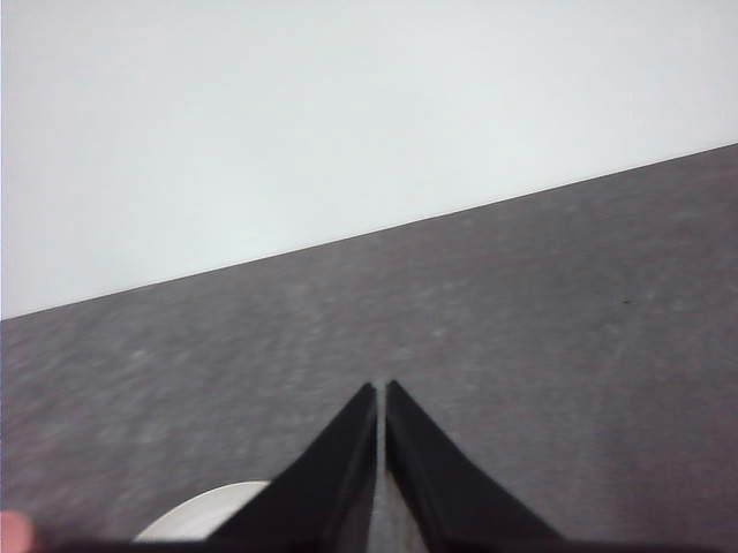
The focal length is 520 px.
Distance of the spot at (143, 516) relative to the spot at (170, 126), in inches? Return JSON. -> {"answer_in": 19.4}
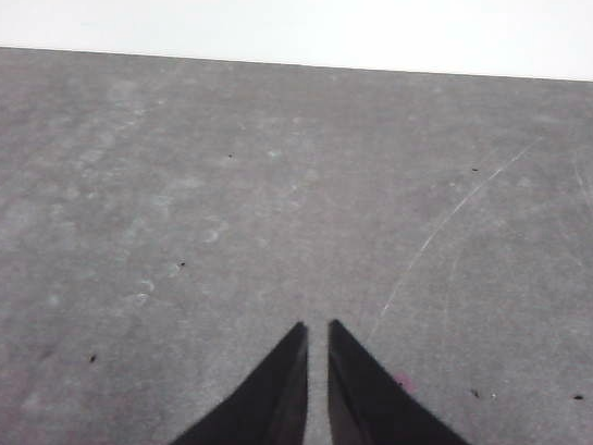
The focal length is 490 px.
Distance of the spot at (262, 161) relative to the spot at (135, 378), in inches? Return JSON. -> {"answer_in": 9.5}
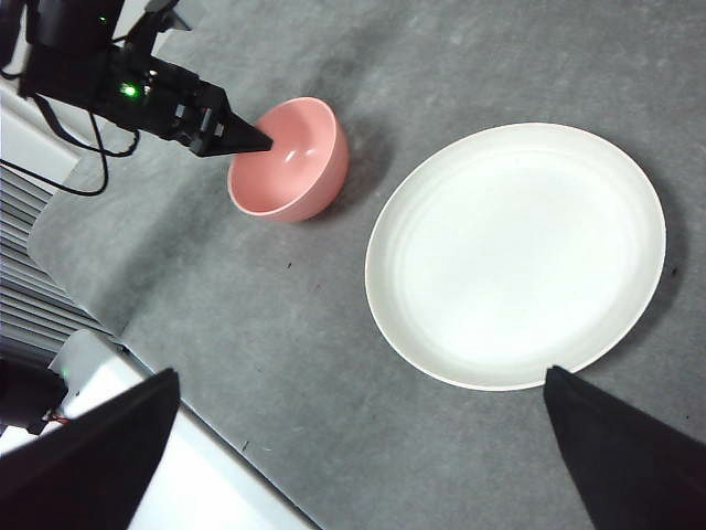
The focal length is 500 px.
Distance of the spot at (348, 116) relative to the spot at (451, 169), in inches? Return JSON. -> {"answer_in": 6.1}
